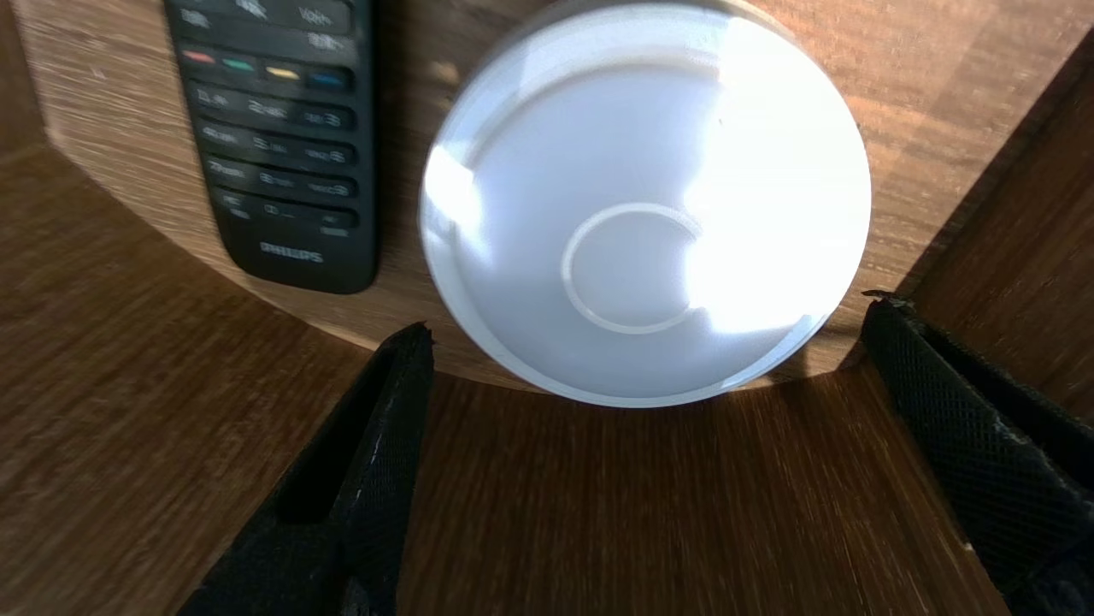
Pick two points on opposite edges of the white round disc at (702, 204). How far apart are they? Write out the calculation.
Actual span ~ 7.9 cm
Edges: (419, 204), (870, 204)
Apparent span = 870 - 419 = 451 px
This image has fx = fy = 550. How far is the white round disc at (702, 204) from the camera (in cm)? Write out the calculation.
Depth = focal length * actual span / apparent span = 550 * 7.9 / 451 = 9.6 cm
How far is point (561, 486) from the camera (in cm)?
16.7
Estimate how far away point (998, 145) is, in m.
0.136
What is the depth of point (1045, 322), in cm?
11.9
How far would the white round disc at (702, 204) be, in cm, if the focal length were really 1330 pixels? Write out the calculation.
Depth = focal length * actual span / apparent span = 1330 * 7.9 / 451 = 23.3 cm
